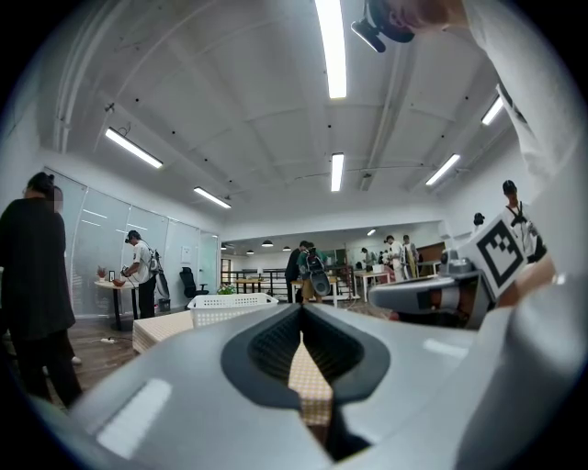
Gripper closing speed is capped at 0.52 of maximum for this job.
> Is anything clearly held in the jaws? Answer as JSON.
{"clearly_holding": false, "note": "a light tan, patterned surface shows between the jaws, but a grip on it isn't clear"}
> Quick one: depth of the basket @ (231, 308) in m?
Approximately 0.42 metres.
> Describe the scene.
A wide fisheye view shows a bright white room with strip lights on the ceiling and glass panels along the left wall. Several people stand around the room, some near tables. Gripper jaws fill the foreground, with a white basket just beyond them.
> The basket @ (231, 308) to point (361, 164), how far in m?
Approximately 3.86 metres.
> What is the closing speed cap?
The closing speed is capped at 0.52 of maximum.
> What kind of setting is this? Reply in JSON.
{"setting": "large indoor workspace", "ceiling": "white with strip lights"}
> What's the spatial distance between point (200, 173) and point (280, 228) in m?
Approximately 2.75 metres.
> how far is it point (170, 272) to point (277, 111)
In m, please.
Approximately 4.21 metres.
